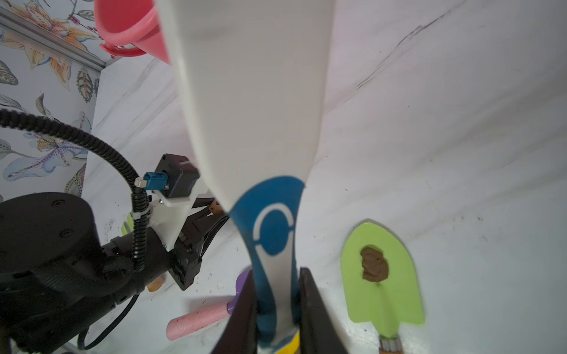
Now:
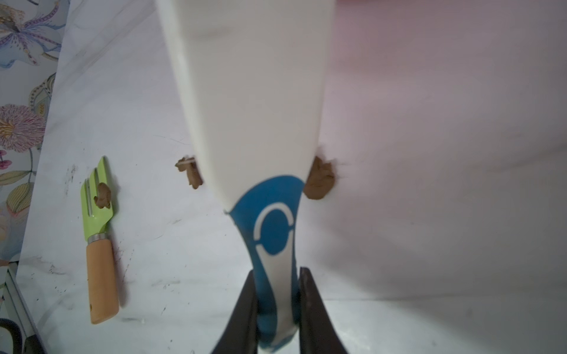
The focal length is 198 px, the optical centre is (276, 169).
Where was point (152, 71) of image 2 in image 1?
[161, 146]
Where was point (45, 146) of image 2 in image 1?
hidden
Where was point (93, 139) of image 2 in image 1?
[125, 197]
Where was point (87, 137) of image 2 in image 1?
[119, 198]
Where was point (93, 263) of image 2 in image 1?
hidden
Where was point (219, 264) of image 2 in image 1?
hidden
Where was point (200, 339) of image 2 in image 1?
[212, 265]
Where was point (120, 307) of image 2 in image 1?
[162, 284]
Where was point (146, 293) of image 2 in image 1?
hidden
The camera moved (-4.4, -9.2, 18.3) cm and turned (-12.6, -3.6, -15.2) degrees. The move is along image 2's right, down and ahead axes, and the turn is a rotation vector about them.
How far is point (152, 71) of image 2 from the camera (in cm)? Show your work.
Same point in image 1: (161, 146)
Lens distortion: small, but non-square pixels can throw off triangulation
Depth by eye ≈ 23.4 cm
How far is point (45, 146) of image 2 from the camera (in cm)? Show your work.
Same point in image 1: hidden, so can't triangulate
Depth by eye ≈ 38.9 cm
